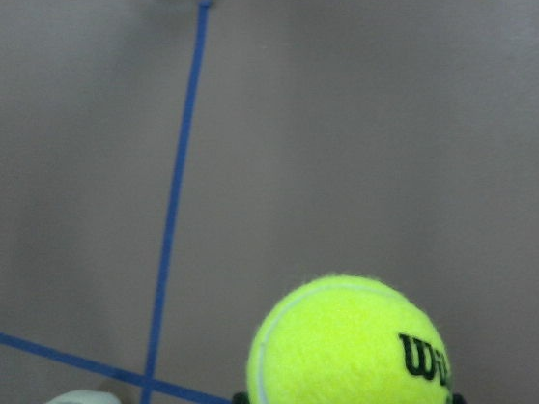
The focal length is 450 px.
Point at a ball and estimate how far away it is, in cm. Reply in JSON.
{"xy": [344, 340], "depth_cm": 12.8}
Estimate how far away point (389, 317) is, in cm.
13.5
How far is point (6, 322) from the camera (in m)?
0.453
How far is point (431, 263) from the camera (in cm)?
35.2
